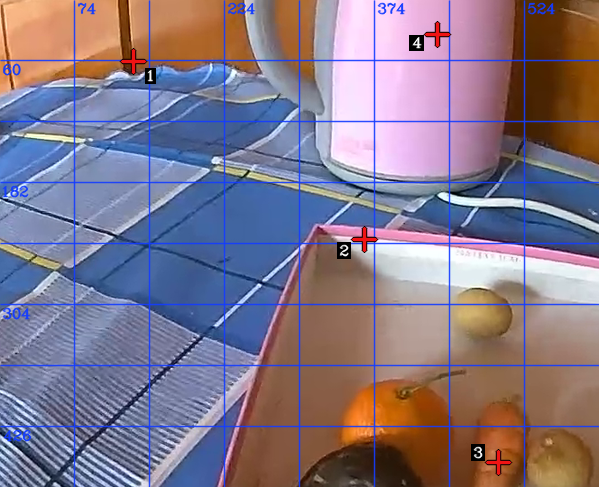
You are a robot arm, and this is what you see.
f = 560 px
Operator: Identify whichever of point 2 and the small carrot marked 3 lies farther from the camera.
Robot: point 2
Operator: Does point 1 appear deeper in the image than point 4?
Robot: yes
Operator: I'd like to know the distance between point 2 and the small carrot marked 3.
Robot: ~5.7 in
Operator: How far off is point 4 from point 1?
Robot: ~22.5 in
